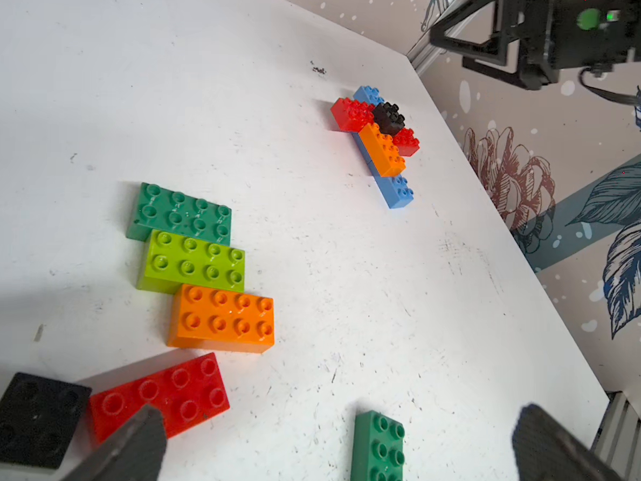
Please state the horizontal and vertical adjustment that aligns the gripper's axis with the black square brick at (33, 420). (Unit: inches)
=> Left 5.1 inches / down 2.2 inches.
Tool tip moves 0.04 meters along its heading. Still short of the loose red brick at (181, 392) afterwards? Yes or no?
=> Yes.
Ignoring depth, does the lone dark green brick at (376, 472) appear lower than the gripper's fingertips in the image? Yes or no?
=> Yes.
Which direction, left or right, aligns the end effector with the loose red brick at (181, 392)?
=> Left.
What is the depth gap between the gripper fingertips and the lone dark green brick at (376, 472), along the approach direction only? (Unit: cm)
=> 8.2 centimeters.
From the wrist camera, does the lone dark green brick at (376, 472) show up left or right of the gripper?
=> Right.
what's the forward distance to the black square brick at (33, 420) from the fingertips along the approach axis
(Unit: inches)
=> 1.5 inches.
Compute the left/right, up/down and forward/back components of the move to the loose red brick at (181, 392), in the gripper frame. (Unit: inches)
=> Left 3.3 inches / down 3.2 inches / forward 2.9 inches.
